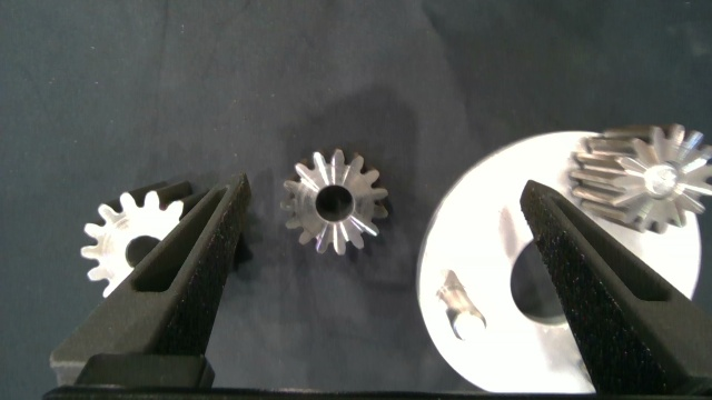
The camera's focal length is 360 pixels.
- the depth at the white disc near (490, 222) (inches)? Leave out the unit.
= 6.6
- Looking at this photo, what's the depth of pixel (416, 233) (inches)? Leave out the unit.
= 6.7
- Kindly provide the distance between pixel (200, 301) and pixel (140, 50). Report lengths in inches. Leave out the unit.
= 4.7
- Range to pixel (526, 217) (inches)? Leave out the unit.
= 5.0
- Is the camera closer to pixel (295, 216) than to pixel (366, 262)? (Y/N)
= Y
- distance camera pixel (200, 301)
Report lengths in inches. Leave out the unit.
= 3.4
